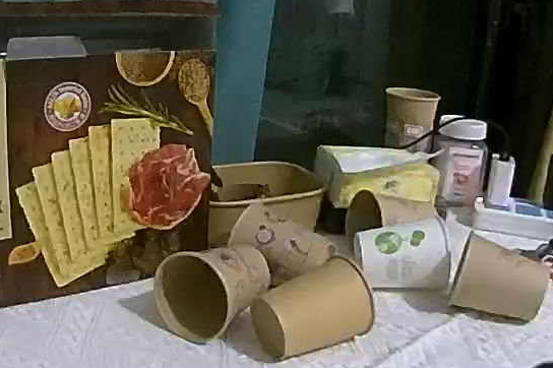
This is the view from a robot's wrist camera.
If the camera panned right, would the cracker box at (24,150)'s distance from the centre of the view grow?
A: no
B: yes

B: yes

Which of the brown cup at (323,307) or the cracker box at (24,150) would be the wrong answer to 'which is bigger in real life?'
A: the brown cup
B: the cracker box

A: the brown cup

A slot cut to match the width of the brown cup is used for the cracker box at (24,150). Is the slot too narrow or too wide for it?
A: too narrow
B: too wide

A: too narrow

